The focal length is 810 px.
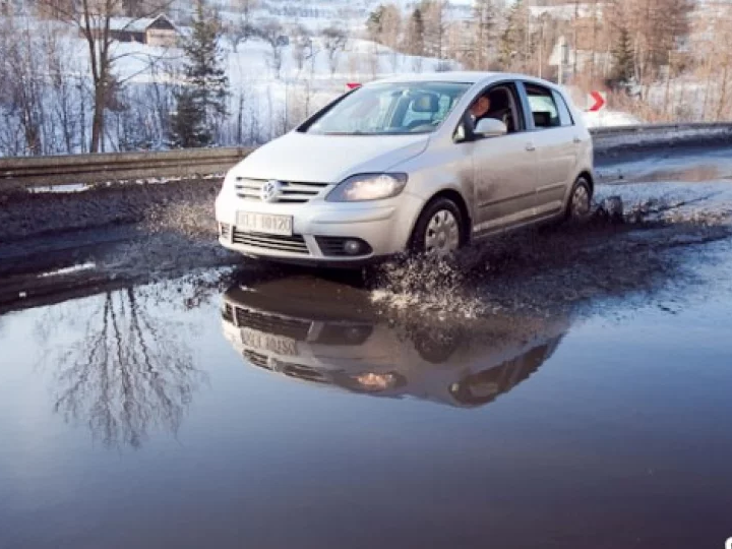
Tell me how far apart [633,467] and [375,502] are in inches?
46.0

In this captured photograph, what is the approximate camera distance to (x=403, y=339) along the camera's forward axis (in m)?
5.28

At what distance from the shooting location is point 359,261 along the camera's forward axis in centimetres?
625

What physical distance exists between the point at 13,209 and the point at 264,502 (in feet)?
22.2

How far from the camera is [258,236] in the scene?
644 cm

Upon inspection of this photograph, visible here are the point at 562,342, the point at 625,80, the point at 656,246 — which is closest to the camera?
the point at 562,342

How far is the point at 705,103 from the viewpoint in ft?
138

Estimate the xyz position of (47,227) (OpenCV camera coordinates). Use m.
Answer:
(-3.29, -0.49, 8.58)

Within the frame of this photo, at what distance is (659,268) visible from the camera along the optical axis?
276 inches

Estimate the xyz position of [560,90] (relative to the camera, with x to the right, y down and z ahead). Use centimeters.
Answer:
(212, -199, 869)

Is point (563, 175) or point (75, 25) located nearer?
point (563, 175)

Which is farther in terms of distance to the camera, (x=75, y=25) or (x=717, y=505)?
(x=75, y=25)

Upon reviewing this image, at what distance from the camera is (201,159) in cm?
1173

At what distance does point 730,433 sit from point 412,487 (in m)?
1.64

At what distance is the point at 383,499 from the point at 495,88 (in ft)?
17.4

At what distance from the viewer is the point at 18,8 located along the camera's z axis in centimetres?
2166

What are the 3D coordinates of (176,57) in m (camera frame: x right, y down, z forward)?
(-5.39, -6.18, 23.39)

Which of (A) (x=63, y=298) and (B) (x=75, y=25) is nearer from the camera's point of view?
(A) (x=63, y=298)

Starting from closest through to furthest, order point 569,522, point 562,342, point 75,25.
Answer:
1. point 569,522
2. point 562,342
3. point 75,25

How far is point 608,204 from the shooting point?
9508mm

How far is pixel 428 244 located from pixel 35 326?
2970mm

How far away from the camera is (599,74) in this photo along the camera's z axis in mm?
55144

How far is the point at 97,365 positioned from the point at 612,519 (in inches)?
124
